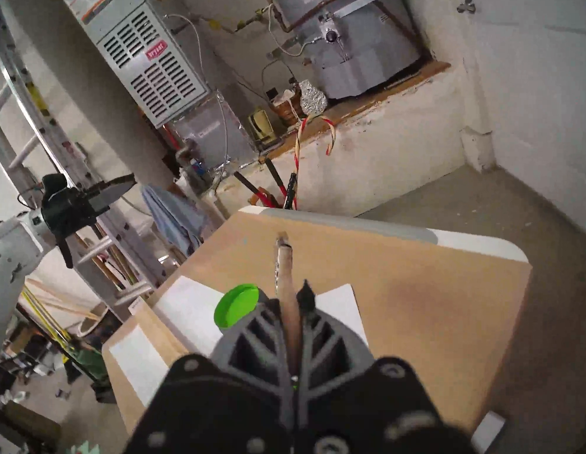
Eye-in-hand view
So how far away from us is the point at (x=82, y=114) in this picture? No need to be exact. 4ft
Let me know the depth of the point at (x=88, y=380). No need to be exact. 6ft
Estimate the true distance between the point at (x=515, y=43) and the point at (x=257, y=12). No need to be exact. 5ft
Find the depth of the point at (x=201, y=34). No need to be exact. 5ft
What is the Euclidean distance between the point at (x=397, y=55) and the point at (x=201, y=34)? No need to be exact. 4ft
